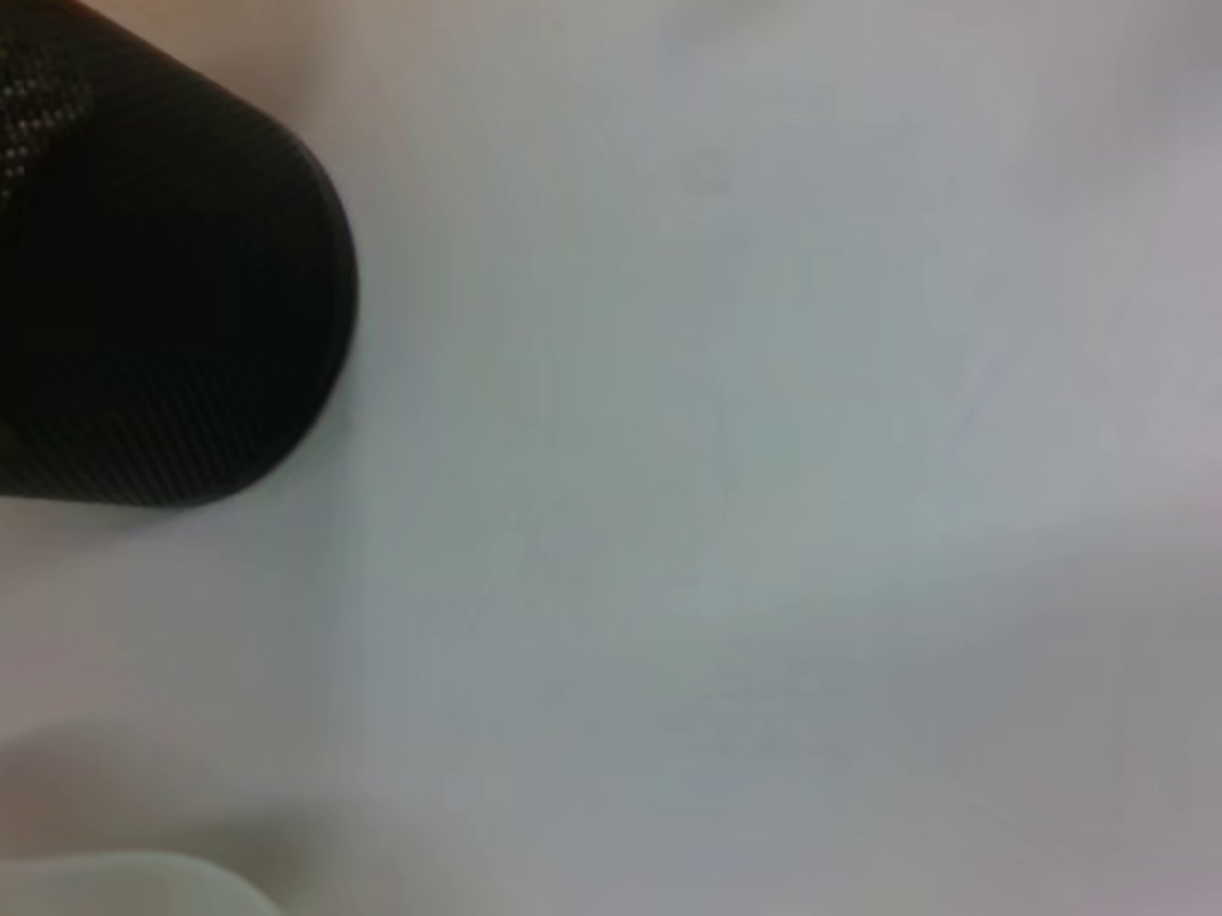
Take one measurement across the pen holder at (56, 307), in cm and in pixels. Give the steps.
Real size ≈ 7.6 cm
Opposite edges: (85, 7), (85, 500)
Size in pixels = 500 − 7 = 493 px
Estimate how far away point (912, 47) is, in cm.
21.0
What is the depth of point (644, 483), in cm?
22.2
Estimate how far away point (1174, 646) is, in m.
0.191
